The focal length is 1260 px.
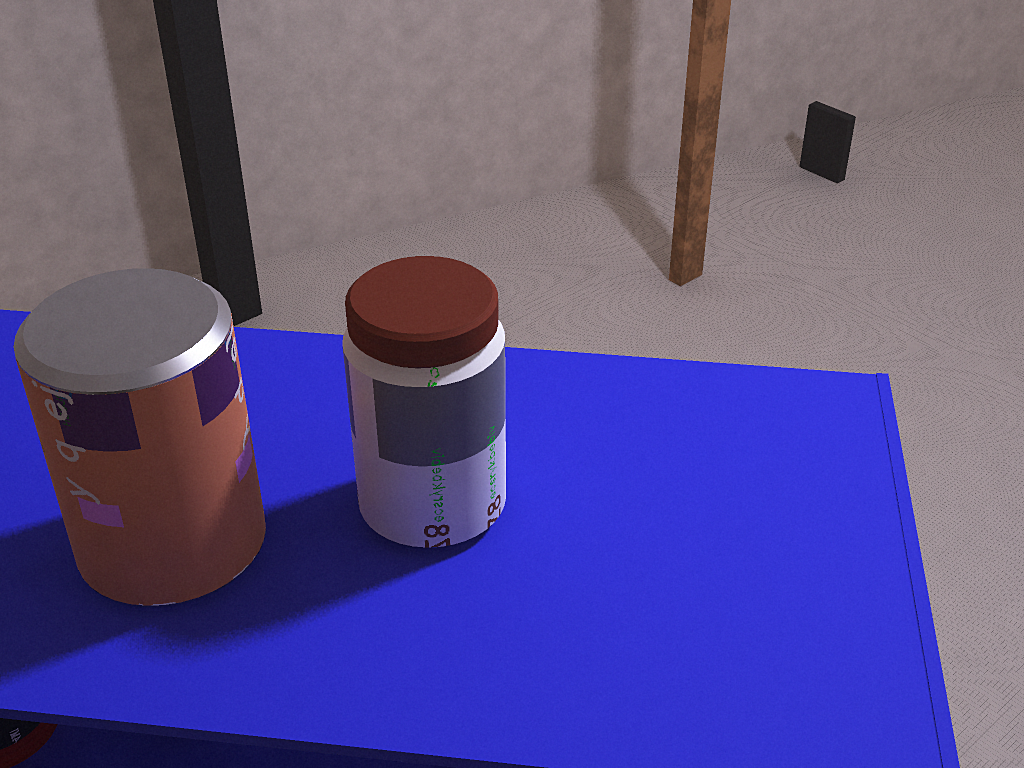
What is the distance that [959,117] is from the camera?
4.035m

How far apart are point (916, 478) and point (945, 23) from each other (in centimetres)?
190.2

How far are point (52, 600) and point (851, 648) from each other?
0.301 metres

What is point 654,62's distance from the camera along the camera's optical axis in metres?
3.538

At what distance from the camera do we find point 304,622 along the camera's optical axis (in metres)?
0.473

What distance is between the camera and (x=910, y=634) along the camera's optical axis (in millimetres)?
468

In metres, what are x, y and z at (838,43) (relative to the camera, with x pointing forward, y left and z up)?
(3.783, -0.981, 1.023)

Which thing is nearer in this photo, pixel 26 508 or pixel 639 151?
pixel 26 508

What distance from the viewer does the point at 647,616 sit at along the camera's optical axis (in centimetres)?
47.5

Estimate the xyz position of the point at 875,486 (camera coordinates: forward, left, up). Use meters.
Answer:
(0.533, -0.154, -0.043)

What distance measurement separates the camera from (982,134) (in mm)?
3938

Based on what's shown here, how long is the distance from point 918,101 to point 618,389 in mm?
3805

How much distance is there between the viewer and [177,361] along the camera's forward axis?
0.421m

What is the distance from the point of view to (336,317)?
3.131 meters

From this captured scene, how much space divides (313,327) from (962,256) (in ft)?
5.646

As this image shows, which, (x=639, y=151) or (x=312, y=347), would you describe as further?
(x=639, y=151)

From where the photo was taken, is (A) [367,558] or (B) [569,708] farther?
(A) [367,558]

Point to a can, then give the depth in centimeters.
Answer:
(145, 433), 42.5 centimeters
